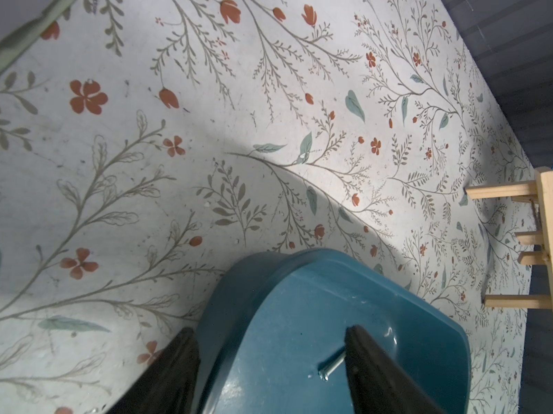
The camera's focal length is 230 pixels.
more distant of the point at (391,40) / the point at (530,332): the point at (530,332)
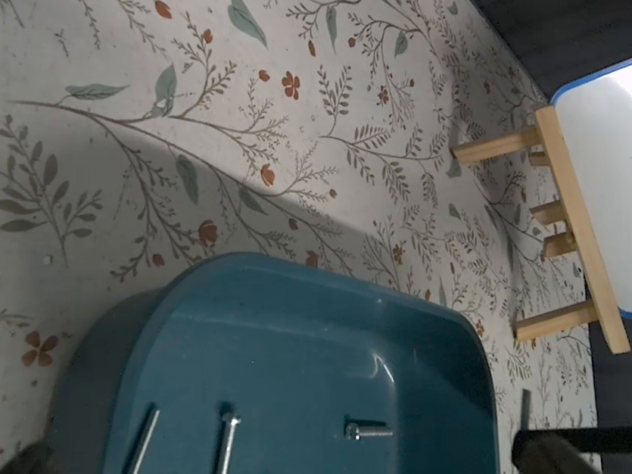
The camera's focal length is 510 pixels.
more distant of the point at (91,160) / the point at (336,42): the point at (336,42)
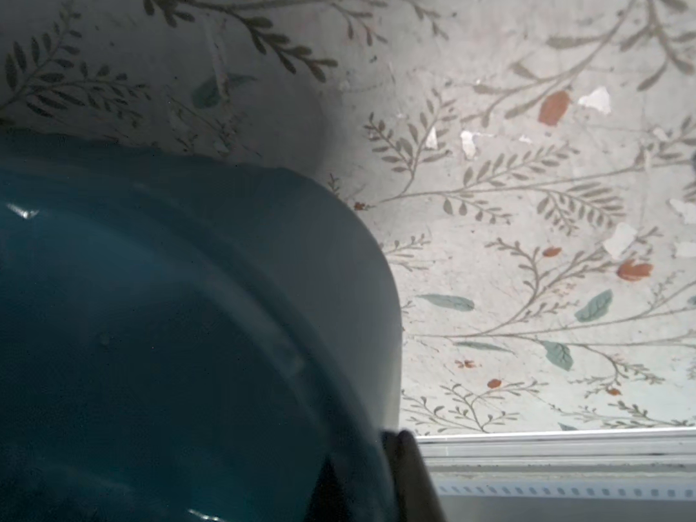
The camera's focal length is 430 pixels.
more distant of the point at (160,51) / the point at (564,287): the point at (564,287)
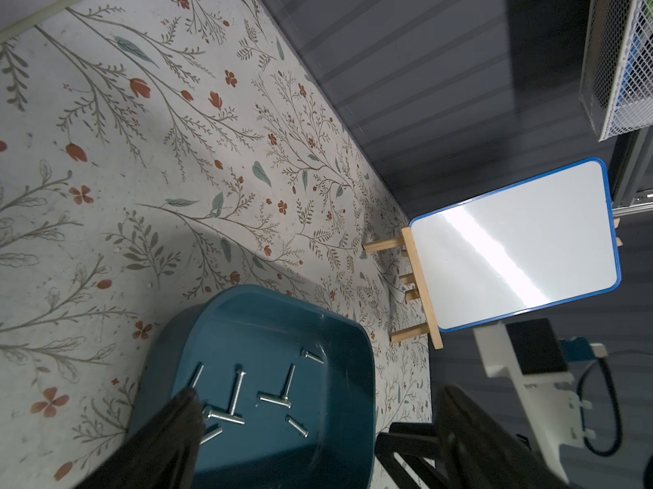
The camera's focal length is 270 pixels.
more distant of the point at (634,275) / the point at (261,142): the point at (634,275)
